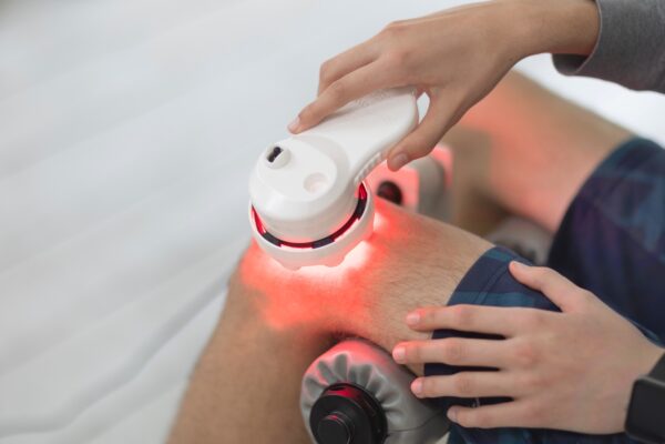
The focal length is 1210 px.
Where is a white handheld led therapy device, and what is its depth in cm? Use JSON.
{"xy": [325, 181], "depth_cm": 81.5}
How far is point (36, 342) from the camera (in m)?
1.206
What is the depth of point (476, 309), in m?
0.810
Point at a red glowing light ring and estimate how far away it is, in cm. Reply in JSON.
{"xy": [319, 241], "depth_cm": 82.9}
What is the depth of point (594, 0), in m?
0.921
